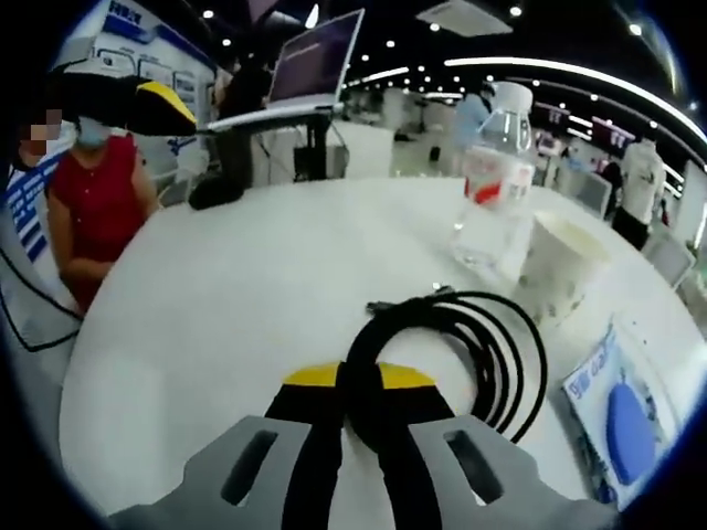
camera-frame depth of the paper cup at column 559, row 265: 10.6 centimetres
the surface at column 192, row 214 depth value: 28.8 centimetres
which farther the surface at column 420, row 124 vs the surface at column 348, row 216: the surface at column 420, row 124
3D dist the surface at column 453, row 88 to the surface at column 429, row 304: 531.7 centimetres
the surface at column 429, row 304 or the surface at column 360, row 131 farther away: the surface at column 360, row 131
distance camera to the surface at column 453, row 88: 358.2 centimetres
